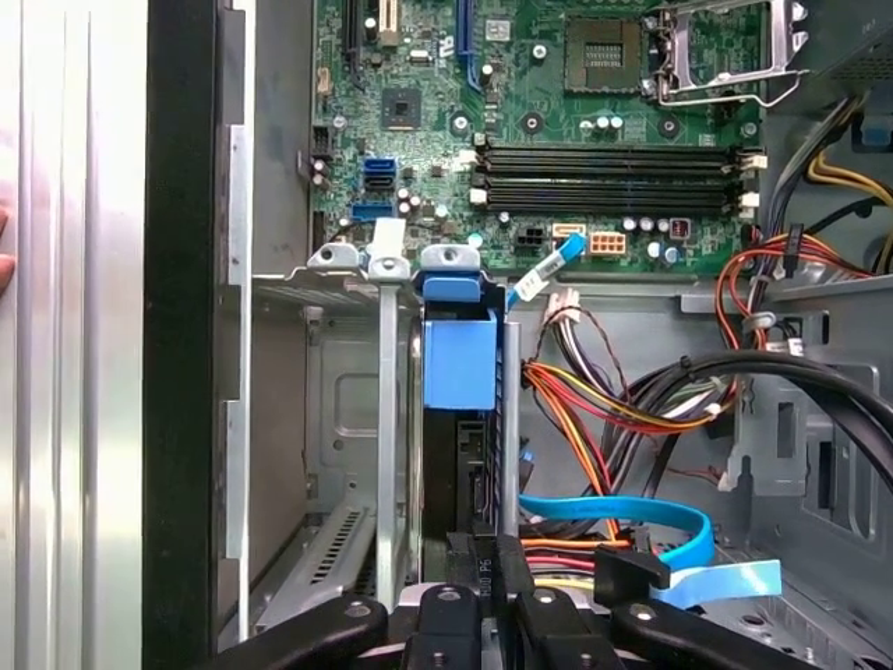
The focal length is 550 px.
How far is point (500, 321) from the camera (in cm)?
17.0
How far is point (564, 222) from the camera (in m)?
0.30
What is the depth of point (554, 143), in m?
0.30
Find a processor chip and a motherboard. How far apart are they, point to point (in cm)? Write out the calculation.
Processor chip: pixel (603, 48), depth: about 29.7 cm
Motherboard: pixel (500, 124), depth: about 29.9 cm
Offset in the image plane: about 7.0 cm
Depth offset = 29.9 - 29.7 = 0.2 cm
Total distance = sqrt(offset in the image plane^2 + depth offset^2) = sqrt(7.0^2 + 0.2^2) = 7.0 cm
